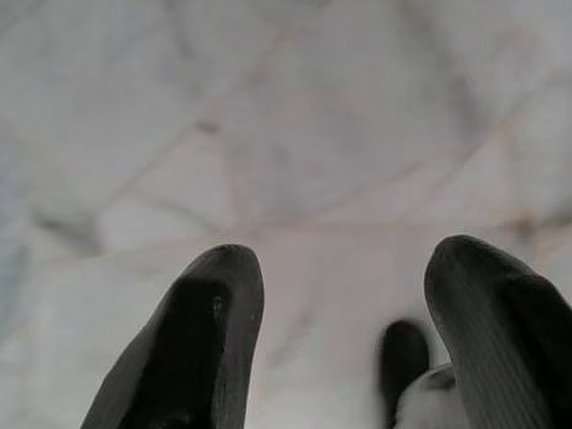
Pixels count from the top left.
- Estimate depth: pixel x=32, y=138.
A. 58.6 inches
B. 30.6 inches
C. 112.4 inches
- B
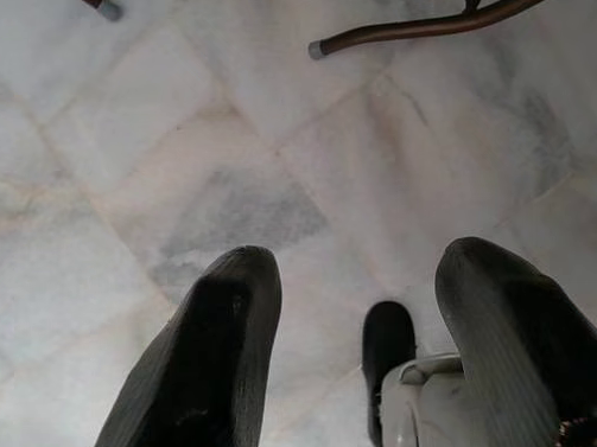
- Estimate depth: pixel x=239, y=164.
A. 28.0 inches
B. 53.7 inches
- A
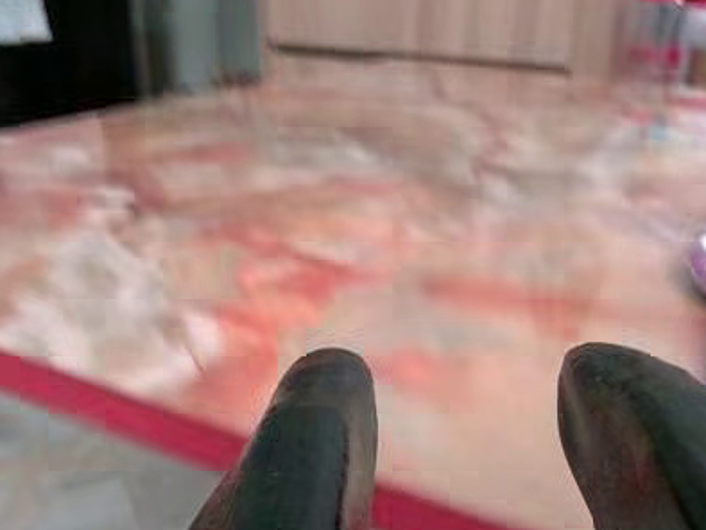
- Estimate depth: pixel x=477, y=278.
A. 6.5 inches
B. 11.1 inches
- B
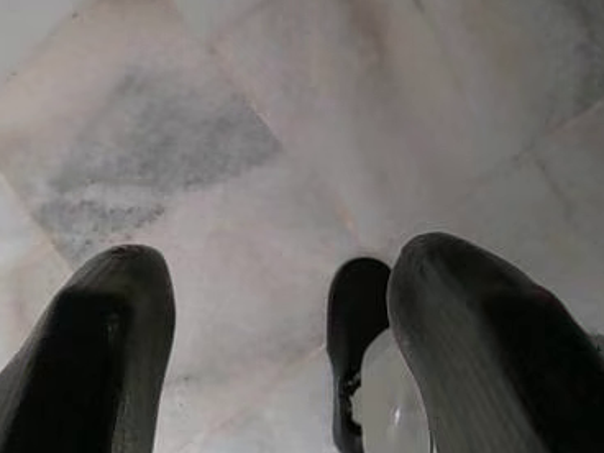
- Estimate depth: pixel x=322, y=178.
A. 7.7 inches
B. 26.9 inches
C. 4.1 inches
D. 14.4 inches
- B
